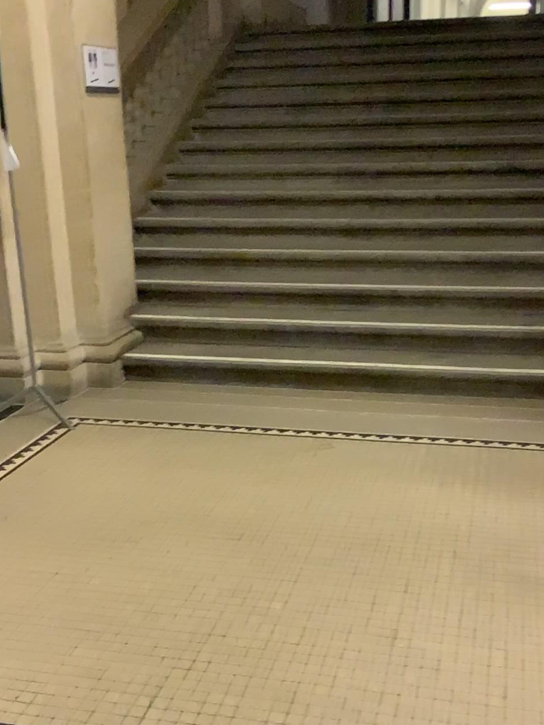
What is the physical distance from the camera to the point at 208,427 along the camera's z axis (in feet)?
14.8

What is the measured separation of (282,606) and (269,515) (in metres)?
0.69

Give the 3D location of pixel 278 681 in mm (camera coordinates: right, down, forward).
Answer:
(16, 845, 2463)

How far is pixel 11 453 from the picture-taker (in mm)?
4209

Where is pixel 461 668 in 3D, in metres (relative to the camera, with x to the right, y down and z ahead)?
(0.51, 0.82, 2.49)

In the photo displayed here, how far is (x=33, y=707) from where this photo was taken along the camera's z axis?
7.84 feet

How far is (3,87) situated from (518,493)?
3.22 meters

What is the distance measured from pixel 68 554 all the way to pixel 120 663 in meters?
0.75

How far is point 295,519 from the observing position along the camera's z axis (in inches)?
136

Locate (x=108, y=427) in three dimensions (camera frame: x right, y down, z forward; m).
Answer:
(-0.79, 0.32, 4.52)

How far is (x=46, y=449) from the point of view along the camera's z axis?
14.0ft

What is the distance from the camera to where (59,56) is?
4.96 meters

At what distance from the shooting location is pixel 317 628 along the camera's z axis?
2.71 m

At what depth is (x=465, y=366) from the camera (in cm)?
495

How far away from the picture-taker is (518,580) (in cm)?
295
